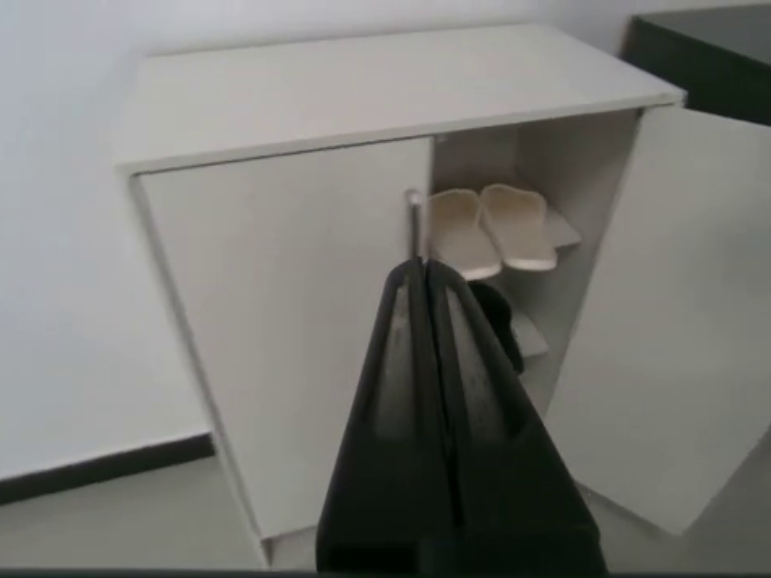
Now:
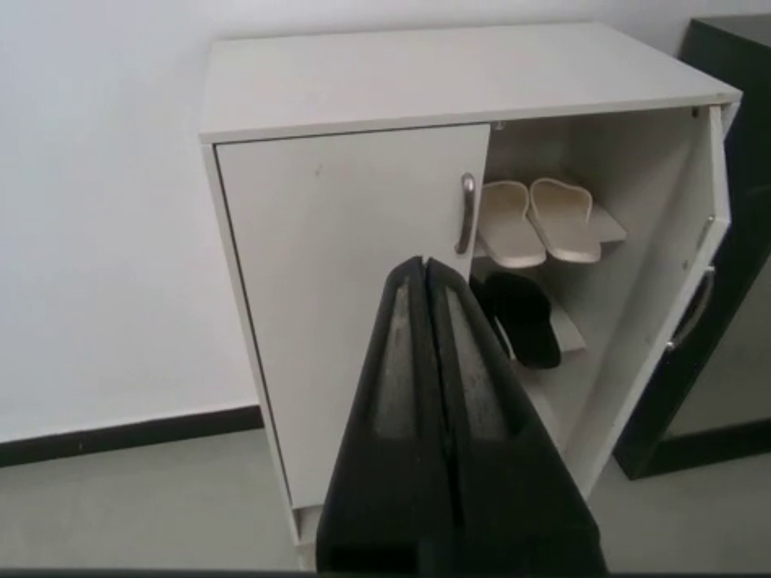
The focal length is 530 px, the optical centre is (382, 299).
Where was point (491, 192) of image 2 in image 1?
[439, 203]
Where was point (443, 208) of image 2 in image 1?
[390, 225]
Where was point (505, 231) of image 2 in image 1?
[459, 242]
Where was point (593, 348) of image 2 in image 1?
[555, 351]
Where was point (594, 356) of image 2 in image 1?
[557, 359]
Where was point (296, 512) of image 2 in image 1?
[265, 541]
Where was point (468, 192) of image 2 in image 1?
[413, 207]
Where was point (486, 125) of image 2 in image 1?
[427, 138]
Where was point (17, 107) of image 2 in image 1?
out of view
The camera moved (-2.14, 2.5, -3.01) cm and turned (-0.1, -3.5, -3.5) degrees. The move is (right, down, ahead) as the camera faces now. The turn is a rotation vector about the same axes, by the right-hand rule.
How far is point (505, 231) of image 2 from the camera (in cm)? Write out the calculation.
Same point in image 1: (459, 242)
Lens distortion: small
Corrected for the turn = (459, 242) rotated by (0.1, 3.5, 3.5) degrees = (496, 246)
Disparity in y = 246 - 231 = 15 px
Pixels from centre = 246 - 299 = -53 px
Depth = (focal length * move down - pixels from centre * move ahead) / disparity = (530 * 2.5 - (-53) * (-3.01)) / 15 = (1325 - 159.53) / 15 = 1165.47 / 15 = 77.7 cm
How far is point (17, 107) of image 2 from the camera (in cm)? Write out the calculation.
Same point in image 1: out of view, so can't triangulate
Depth by eye ~ 70.4 cm
